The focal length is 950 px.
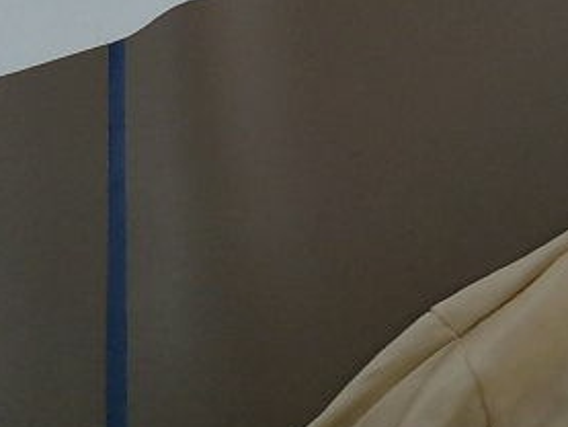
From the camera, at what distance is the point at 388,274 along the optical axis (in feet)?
1.305

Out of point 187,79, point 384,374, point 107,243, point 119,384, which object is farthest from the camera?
point 187,79

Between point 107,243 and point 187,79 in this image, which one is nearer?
point 107,243

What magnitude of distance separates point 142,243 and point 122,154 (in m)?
0.056

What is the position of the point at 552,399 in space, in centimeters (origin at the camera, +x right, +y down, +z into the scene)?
(9.9, 6.8, 35.0)

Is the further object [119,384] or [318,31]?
[318,31]

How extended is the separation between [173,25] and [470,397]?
0.264 m

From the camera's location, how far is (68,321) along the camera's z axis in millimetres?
440

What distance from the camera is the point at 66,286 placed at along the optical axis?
0.451 m

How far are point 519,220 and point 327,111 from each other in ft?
0.364

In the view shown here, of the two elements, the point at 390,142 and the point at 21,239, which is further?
the point at 21,239

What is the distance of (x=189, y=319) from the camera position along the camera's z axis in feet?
1.376

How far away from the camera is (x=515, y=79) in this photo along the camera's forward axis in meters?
0.424

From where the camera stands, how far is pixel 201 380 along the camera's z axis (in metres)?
0.403

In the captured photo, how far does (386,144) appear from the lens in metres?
0.430

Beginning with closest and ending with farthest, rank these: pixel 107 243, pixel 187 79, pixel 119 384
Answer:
pixel 119 384 < pixel 107 243 < pixel 187 79

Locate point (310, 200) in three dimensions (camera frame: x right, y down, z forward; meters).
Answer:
(0.012, -0.006, 0.429)

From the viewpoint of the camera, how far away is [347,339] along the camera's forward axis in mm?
390

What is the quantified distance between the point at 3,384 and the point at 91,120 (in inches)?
5.62

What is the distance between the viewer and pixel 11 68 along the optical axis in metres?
0.698

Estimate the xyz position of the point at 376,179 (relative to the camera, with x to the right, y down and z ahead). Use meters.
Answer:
(0.041, -0.015, 0.423)

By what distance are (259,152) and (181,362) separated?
0.106m

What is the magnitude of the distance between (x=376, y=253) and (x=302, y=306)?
0.127 feet
